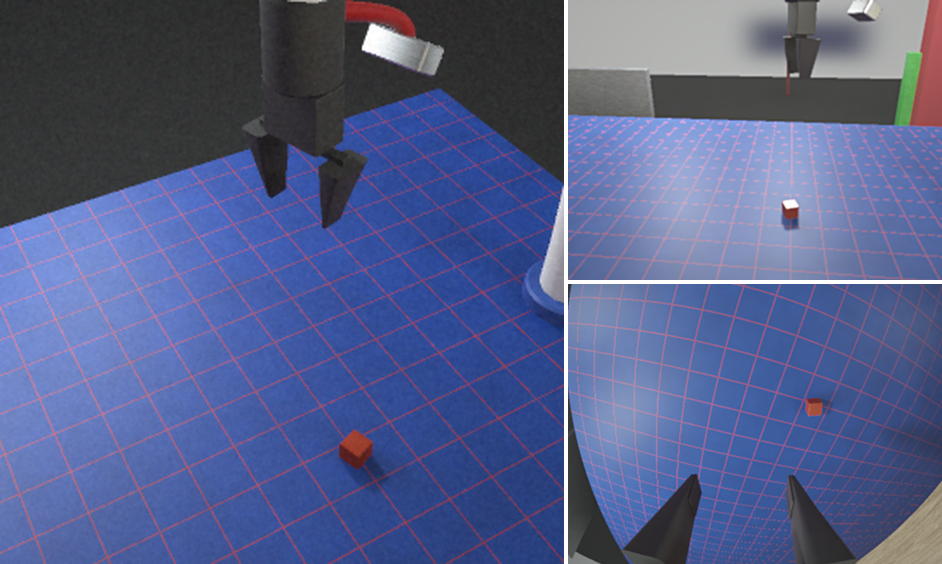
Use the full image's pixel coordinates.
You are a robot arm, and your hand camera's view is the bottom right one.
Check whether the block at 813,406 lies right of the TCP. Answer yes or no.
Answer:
yes
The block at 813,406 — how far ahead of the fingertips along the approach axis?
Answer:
7.4 inches
